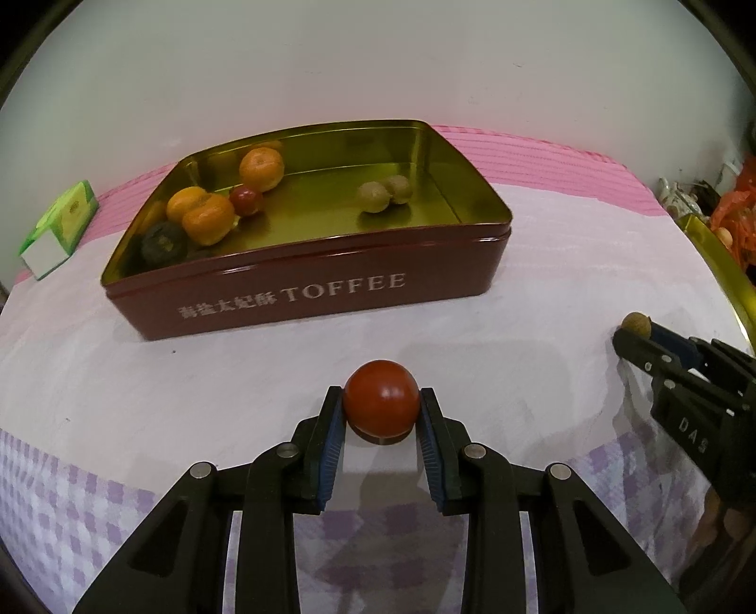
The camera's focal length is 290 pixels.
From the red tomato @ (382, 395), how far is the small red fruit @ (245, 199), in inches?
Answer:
About 7.2 in.
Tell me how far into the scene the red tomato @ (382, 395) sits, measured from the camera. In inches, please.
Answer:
About 4.0 in.
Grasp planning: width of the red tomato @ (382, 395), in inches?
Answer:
About 1.1 in.
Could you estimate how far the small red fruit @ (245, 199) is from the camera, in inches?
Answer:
About 7.6 in.
